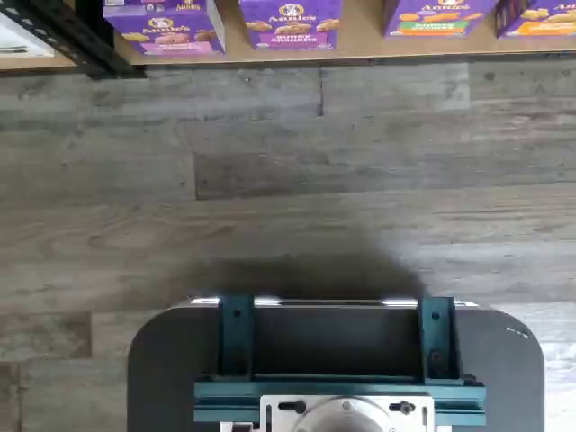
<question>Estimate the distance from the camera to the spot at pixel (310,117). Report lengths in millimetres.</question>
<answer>987</answer>
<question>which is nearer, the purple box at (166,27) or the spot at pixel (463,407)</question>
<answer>spot at pixel (463,407)</answer>
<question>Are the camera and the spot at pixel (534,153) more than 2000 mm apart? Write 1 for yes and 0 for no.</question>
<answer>0</answer>
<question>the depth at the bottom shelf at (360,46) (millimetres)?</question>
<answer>921</answer>
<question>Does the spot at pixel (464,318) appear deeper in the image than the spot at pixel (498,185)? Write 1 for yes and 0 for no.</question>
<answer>0</answer>
